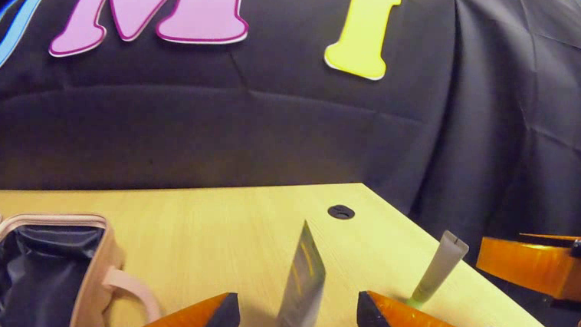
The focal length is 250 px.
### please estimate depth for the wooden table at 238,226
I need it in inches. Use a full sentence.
Measured from the camera, the wooden table at 238,226 is 14.8 in away.

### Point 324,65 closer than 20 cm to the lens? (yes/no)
No.

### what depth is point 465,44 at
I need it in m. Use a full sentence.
Point 465,44 appears at a camera distance of 0.478 m.

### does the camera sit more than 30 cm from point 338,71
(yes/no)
Yes.

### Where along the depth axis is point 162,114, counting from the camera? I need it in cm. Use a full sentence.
Measured from the camera, point 162,114 is 37.0 cm away.

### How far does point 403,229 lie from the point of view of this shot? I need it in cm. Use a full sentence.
Looking through the camera, point 403,229 is about 40.4 cm away.

